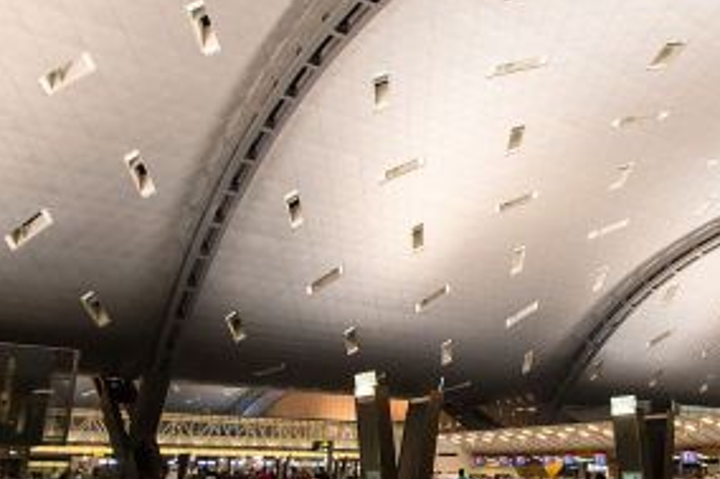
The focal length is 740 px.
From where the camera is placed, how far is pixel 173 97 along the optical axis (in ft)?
71.2

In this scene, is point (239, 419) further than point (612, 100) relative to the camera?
Yes

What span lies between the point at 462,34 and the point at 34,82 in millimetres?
10753

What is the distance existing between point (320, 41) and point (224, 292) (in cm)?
1378

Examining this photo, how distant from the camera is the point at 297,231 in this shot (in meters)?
27.6

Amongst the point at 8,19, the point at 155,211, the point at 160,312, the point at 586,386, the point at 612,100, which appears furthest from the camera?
the point at 586,386

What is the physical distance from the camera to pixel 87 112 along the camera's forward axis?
21588mm

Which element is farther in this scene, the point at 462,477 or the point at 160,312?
the point at 160,312

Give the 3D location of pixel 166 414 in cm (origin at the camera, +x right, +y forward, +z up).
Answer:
(-1168, 4672, -1090)

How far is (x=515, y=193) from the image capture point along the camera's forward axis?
1046 inches

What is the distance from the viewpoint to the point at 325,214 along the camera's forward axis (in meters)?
26.8

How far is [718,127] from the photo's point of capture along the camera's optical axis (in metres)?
23.5

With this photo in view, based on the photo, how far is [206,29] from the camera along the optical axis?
19810 mm

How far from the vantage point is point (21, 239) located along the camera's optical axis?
26.6 m

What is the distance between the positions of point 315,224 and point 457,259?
6.34 m

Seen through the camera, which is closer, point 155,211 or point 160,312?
point 155,211

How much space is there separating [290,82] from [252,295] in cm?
1202

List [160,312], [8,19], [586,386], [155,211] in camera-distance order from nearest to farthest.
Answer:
[8,19] < [155,211] < [160,312] < [586,386]

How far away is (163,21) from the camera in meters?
19.0

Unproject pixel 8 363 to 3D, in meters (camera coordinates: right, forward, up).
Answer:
(-13.50, 30.95, -5.02)

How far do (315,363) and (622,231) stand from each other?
54.8ft

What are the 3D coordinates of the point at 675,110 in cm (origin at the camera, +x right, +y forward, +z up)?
(999, 2255, 409)

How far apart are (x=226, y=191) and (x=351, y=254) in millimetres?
5784
